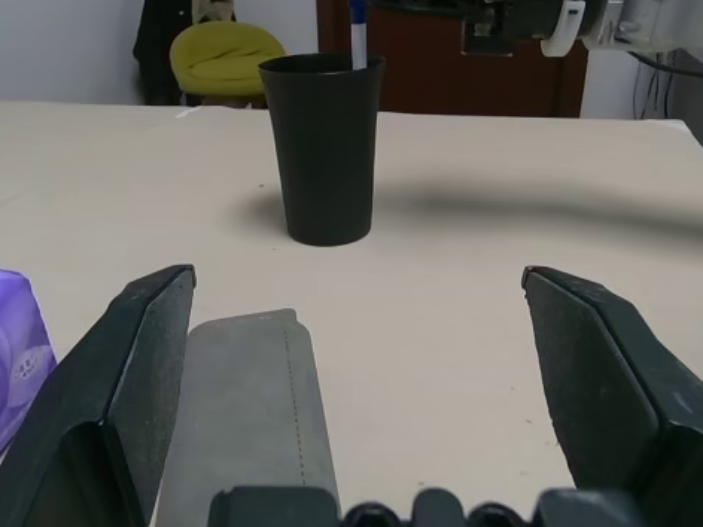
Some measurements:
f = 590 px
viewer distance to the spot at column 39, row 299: 36 cm
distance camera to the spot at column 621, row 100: 217 cm
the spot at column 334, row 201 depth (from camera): 43 cm
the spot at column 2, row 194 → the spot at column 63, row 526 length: 58 cm
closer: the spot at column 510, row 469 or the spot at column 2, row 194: the spot at column 510, row 469
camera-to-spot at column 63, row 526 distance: 7 cm
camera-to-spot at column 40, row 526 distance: 7 cm
